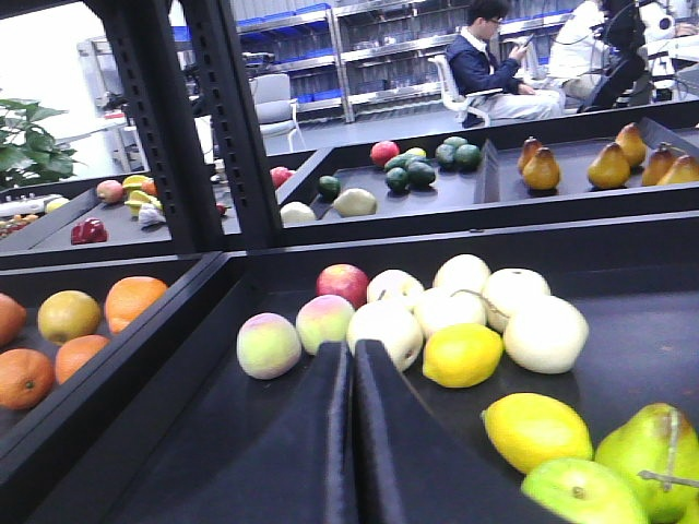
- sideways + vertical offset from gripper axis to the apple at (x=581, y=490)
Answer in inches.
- 5.9 in to the right; 7.9 in down
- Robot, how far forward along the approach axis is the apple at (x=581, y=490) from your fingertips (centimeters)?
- Approximately 16.7 cm
